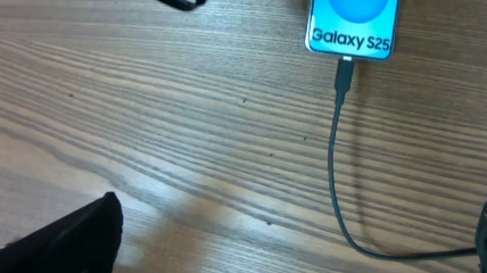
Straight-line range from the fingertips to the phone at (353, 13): 20.4 centimetres.
